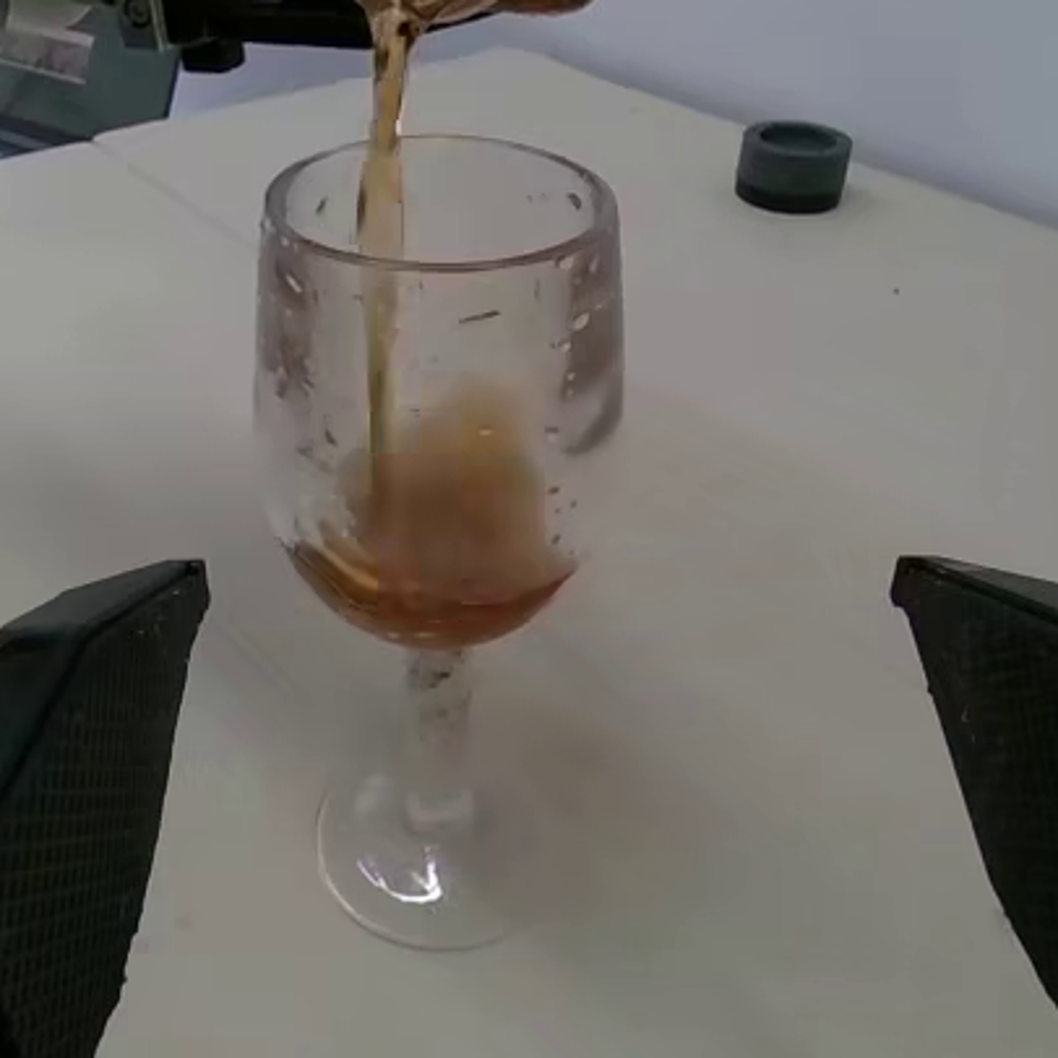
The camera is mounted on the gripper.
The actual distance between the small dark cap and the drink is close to 51.8cm.
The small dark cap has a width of 6.5cm.
